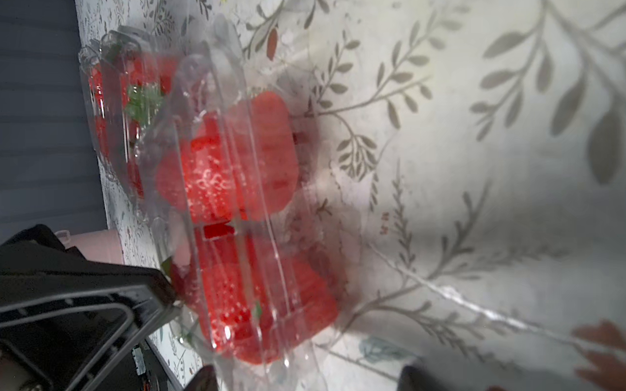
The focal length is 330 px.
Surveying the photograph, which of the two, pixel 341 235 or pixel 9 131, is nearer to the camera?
pixel 341 235

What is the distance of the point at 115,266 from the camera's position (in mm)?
128

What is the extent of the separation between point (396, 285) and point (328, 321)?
0.027 m

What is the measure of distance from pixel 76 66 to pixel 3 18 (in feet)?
0.394

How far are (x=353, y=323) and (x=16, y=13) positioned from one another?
811 mm

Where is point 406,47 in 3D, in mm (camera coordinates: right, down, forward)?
(23, -34, 83)

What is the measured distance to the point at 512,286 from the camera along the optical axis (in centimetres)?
7.0

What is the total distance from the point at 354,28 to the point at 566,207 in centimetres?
6.8

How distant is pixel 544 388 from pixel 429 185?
0.046 m

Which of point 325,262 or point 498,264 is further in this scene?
point 325,262

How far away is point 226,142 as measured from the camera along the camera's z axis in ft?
0.320

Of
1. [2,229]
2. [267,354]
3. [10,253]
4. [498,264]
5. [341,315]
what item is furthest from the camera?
[2,229]

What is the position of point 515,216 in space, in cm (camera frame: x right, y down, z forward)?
(4.1, 0.4, 6.8)

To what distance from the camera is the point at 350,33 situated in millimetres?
97

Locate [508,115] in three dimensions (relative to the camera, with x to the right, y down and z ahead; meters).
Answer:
(0.039, -0.015, 0.067)

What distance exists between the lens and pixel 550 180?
0.205 feet

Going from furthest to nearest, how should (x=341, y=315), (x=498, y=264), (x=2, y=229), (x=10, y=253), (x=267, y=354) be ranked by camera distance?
1. (x=2, y=229)
2. (x=10, y=253)
3. (x=341, y=315)
4. (x=267, y=354)
5. (x=498, y=264)

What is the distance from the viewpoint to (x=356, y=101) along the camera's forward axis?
99 millimetres

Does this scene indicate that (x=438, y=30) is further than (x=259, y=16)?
No

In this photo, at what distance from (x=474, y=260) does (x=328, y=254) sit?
0.168 ft

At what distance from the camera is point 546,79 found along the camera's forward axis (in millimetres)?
61

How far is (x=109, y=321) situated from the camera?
0.128m

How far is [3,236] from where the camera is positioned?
58.9 cm
